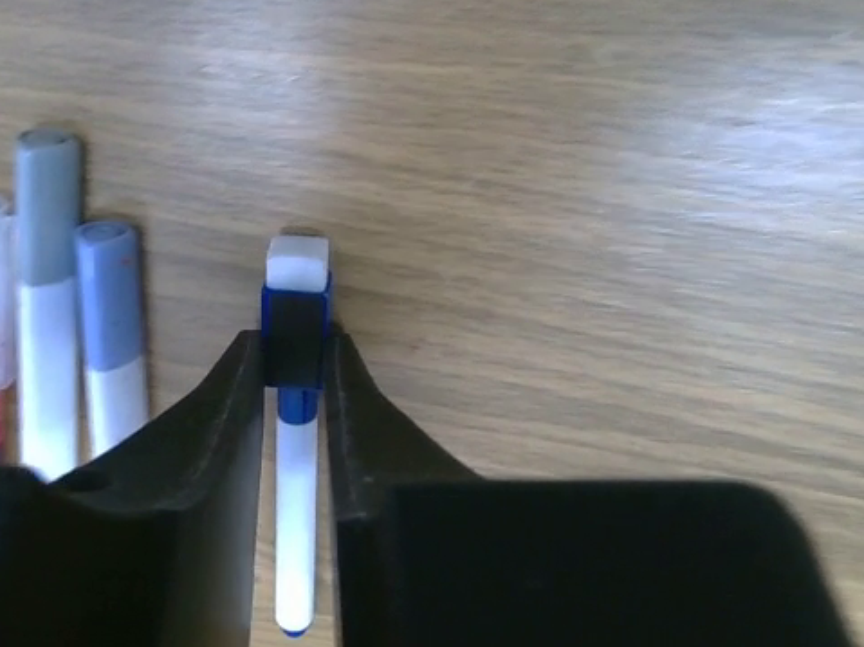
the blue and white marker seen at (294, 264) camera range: 134 mm
